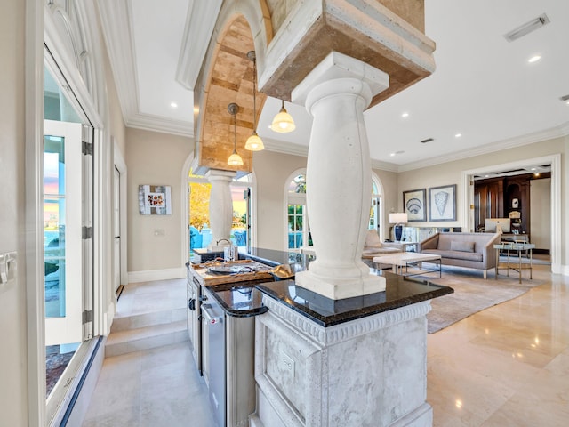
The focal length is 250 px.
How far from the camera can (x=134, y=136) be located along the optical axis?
174 inches

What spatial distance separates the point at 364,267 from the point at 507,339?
8.43ft

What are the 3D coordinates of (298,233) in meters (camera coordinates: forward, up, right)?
(6.38, -0.52, 0.36)

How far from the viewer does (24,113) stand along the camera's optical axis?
2.85 feet

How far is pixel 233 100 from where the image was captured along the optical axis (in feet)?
9.26

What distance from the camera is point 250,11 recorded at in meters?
1.31

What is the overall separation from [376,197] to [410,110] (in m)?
3.97

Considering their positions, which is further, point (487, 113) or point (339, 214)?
point (487, 113)

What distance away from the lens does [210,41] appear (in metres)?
2.55

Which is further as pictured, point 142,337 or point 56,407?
point 142,337

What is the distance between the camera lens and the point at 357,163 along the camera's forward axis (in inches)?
34.2

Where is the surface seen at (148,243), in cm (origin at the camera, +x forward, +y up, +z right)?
(447, -54, -245)

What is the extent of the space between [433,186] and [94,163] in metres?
8.04

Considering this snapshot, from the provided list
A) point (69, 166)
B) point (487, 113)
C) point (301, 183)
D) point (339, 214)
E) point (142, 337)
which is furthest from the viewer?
point (301, 183)

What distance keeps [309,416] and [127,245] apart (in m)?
4.43

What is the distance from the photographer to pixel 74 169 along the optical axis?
6.88 feet

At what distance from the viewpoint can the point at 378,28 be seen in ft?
2.77

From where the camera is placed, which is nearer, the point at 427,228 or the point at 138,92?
the point at 138,92

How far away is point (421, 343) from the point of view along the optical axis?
1.11 meters

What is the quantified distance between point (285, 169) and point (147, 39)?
3831 millimetres

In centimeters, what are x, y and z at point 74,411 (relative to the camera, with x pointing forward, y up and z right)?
(141, -112, -119)

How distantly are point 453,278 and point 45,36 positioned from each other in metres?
6.24

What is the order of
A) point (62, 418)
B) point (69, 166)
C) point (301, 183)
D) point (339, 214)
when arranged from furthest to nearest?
point (301, 183), point (69, 166), point (62, 418), point (339, 214)
